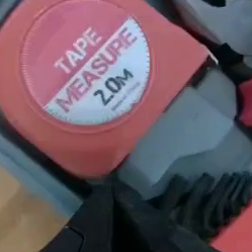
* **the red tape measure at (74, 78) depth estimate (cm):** 9.9
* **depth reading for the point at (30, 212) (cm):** 12.1
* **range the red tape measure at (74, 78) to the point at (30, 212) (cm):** 5.7
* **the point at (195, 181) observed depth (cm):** 11.5
